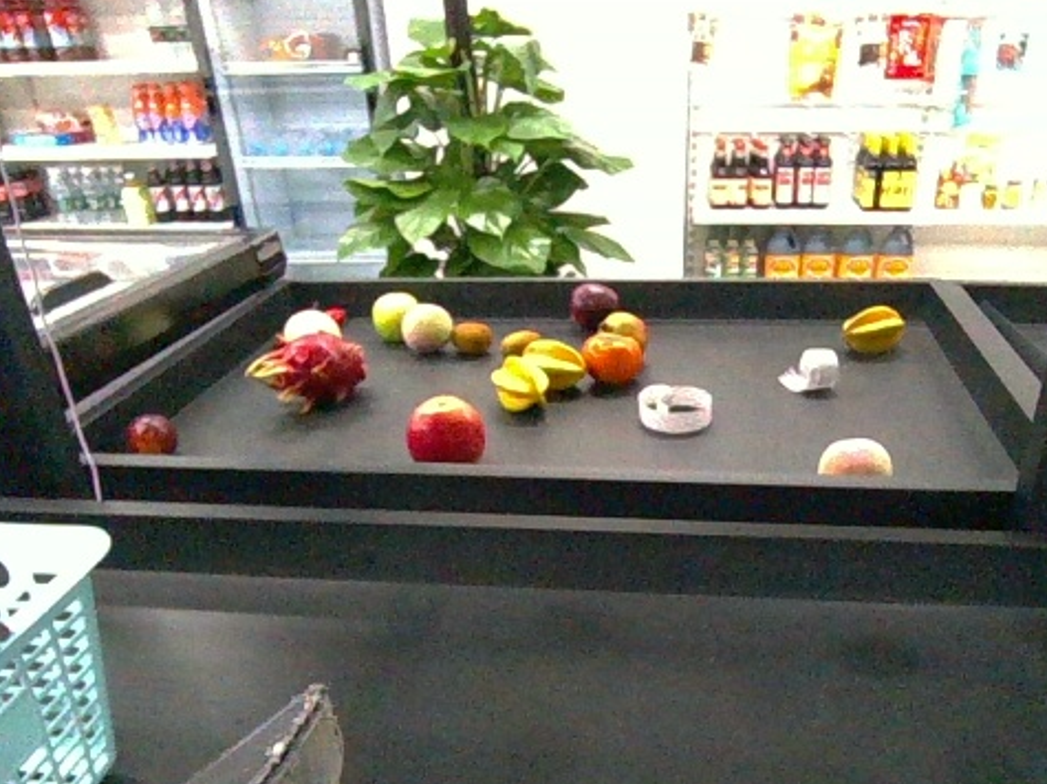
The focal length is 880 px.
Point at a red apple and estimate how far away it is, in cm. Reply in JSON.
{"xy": [444, 423], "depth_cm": 106.5}
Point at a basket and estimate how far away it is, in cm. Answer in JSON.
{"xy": [7, 725], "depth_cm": 52.0}
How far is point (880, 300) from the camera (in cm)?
152.9
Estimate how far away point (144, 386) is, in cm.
119.3
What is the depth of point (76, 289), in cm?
138.8
